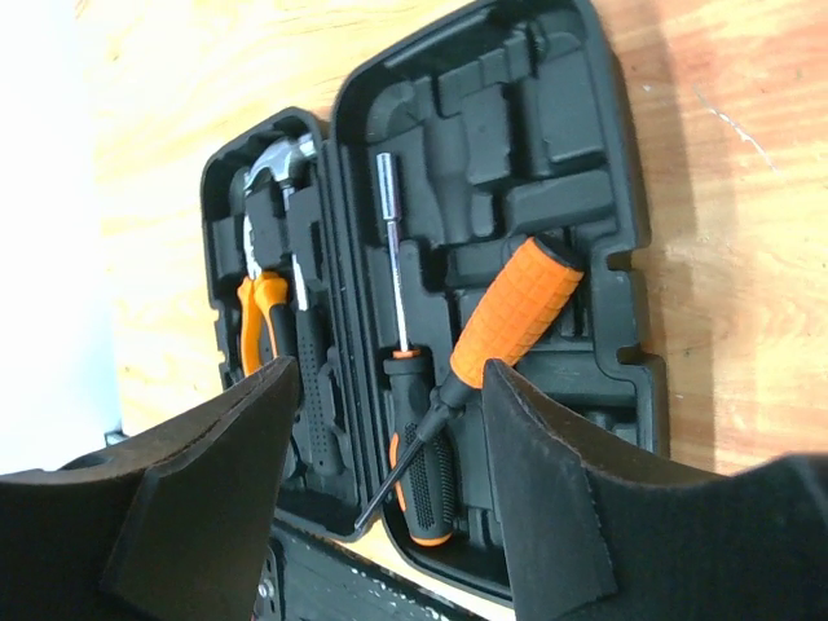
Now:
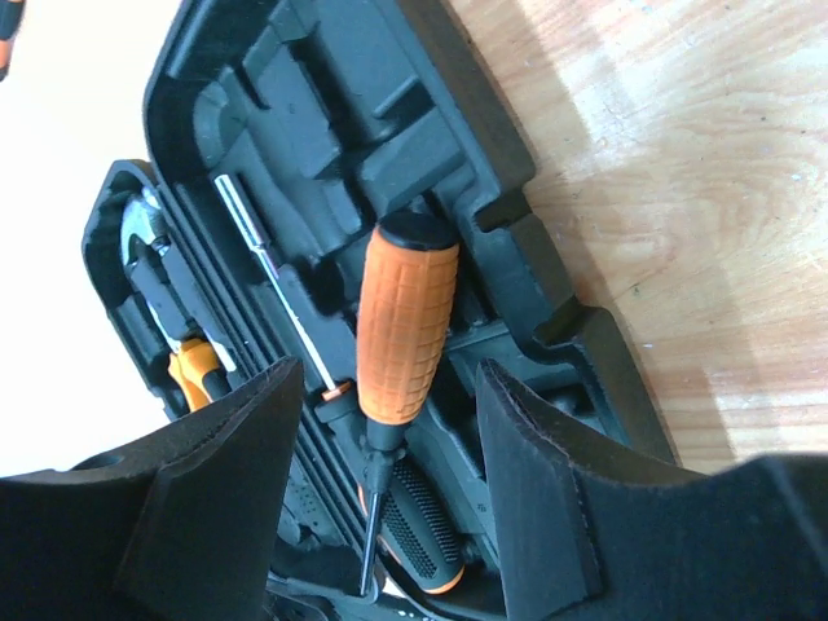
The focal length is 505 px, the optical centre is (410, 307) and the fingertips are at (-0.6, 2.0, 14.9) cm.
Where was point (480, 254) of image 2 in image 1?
[599, 284]
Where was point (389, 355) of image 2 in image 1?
[502, 331]
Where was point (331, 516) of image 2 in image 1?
[351, 457]
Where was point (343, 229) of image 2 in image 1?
[473, 231]
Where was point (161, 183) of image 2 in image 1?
[330, 139]
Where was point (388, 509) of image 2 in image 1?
[417, 460]
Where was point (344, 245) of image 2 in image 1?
[465, 243]
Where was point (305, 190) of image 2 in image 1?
[451, 190]
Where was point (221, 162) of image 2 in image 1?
[384, 142]
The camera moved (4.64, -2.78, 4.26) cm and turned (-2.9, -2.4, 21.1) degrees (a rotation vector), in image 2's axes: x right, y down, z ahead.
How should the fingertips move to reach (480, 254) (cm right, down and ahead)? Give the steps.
In image 1: (599, 284)
Lens distortion: small
With the camera's turn undone = (599, 284) rotated by (2.9, 2.4, -21.1) degrees = (598, 186)
Shift in x = 598 − 480 = 118 px
Pixels from centre = 598 − 410 = 188 px
Depth = (focal length × move right − pixels from centre × move ahead) ÷ shift = (505 × 4.64 − 188 × 4.26) ÷ 118 = (2343.2 − 800.88) ÷ 118 = 1542.32 ÷ 118 = 13.1 cm
Right of the camera = (x − centre x) × depth ÷ focal length = (480 − 410) × 13.1 ÷ 505 = 1.8 cm
Down from the camera = (y − centre y) × depth ÷ focal length = (254 − 307) × 13.1 ÷ 505 = -1.4 cm
From the fingertips = (right, down, depth) − fingertips = (1.8, -1.4, 13.1) − (-0.6, 2.0, 14.9) = (2.4, -3.4, -1.8) cm
Would the fingertips close on that exact spot? no
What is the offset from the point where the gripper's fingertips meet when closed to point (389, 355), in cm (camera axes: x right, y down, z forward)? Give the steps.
In image 1: (502, 331)
Lens distortion: small
With the camera's turn undone = (502, 331) rotated by (2.9, 2.4, -21.1) degrees = (521, 267)
Shift in x = 521 − 389 = 132 px
Pixels from centre = 521 − 410 = 111 px
Depth = (focal length × move right − pixels from centre × move ahead) ÷ shift = (505 × 4.64 − 111 × 4.26) ÷ 132 = (2343.2 − 472.86) ÷ 132 = 1870.34 ÷ 132 = 14.2 cm
Right of the camera = (x − centre x) × depth ÷ focal length = (389 − 410) × 14.2 ÷ 505 = -0.6 cm
Down from the camera = (y − centre y) × depth ÷ focal length = (355 − 307) × 14.2 ÷ 505 = 1.3 cm
From the fingertips = (right, down, depth) − fingertips = (-0.6, 1.3, 14.2) − (-0.6, 2.0, 14.9) = (0.0, -0.7, -0.7) cm
Would the fingertips close on that exact spot? yes
